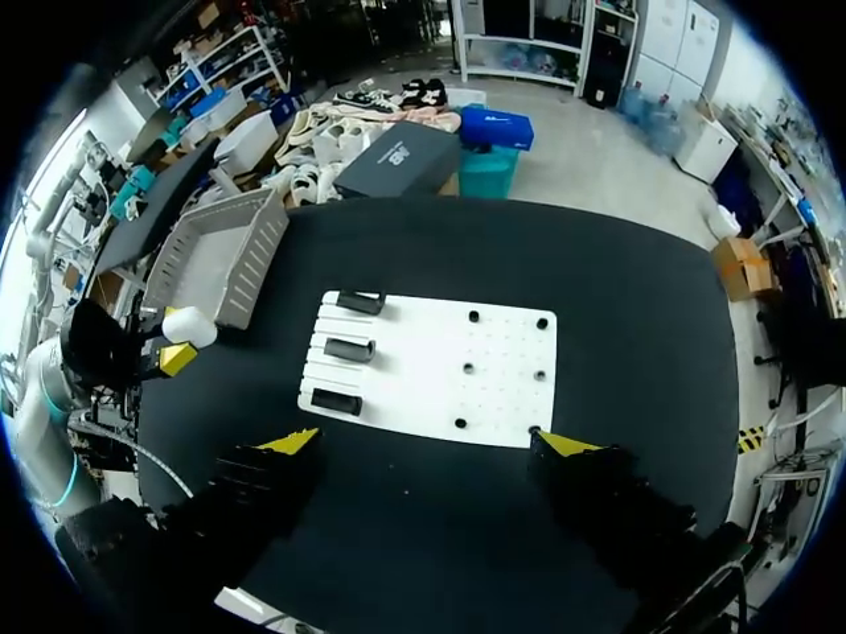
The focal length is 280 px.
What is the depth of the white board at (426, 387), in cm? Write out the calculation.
Real size ≈ 15.8 cm
Endpoints: (422, 435), (436, 300)
Size in the image = sqrt((436 - 422)^2 + (435 - 300)^2) = 136 px
Distance = focal length * real size / size in the image = 280 * 15.8 / 136 = 32.5 cm
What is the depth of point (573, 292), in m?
0.323
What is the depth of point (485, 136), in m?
0.998
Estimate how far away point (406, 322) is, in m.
0.329
